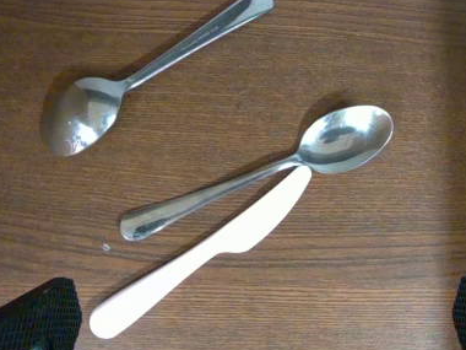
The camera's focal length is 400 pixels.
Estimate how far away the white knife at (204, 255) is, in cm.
26.2
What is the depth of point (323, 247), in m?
0.272
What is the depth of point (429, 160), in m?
0.284
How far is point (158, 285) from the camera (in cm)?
26.2
